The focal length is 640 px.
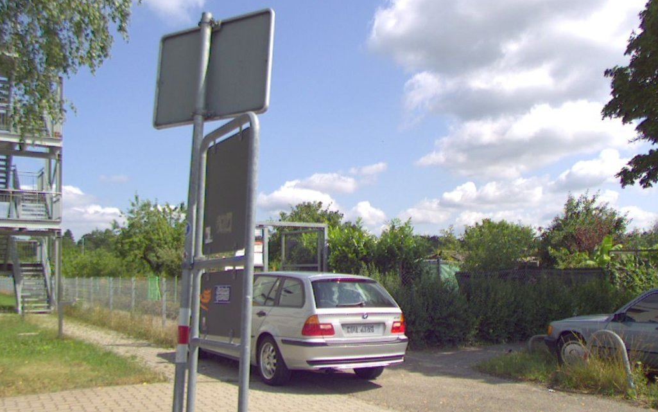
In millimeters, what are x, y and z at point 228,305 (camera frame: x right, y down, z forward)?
(-1476, 1395, 9188)

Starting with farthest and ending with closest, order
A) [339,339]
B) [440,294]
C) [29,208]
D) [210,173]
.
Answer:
[29,208]
[440,294]
[339,339]
[210,173]

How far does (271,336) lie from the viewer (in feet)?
26.0

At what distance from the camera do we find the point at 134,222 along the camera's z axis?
34.3 m

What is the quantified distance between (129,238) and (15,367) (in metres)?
25.8

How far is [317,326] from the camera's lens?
24.6 ft

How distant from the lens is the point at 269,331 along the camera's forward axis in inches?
322

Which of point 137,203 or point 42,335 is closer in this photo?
point 42,335

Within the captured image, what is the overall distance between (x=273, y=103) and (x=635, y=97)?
1139 centimetres

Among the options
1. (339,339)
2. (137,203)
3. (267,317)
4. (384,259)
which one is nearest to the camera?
(339,339)

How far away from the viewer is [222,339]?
9.21 metres

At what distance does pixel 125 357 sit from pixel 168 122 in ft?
21.3

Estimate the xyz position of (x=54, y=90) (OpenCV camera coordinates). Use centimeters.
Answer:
(-308, -123, 721)

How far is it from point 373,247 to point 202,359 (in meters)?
4.59

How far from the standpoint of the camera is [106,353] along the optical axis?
9.64 metres

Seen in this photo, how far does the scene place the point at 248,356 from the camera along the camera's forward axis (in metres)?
8.50

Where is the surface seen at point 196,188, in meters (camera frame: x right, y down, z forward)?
(-0.77, -0.09, 3.71)

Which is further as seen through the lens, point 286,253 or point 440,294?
point 286,253

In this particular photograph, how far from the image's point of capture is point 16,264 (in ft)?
85.8

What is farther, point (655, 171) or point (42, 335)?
point (655, 171)

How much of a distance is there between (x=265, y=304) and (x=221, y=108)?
15.6 ft

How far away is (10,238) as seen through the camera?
76.8 feet

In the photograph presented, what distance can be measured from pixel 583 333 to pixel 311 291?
4.13 metres
